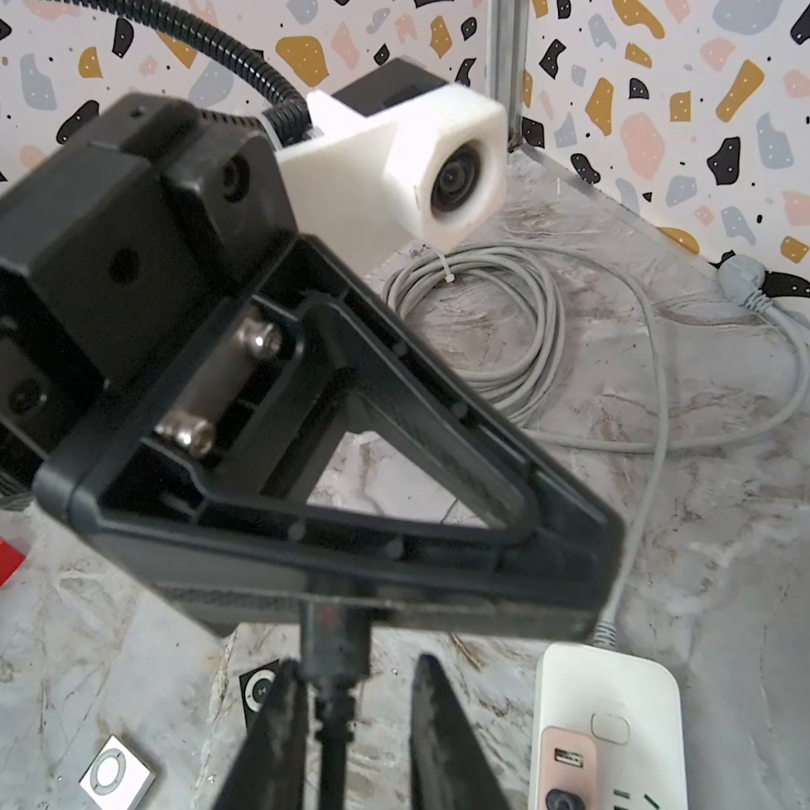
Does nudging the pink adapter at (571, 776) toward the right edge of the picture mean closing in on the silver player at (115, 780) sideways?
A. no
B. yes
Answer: A. no
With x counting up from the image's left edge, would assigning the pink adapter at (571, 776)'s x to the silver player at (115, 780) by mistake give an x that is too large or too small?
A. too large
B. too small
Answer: A. too large
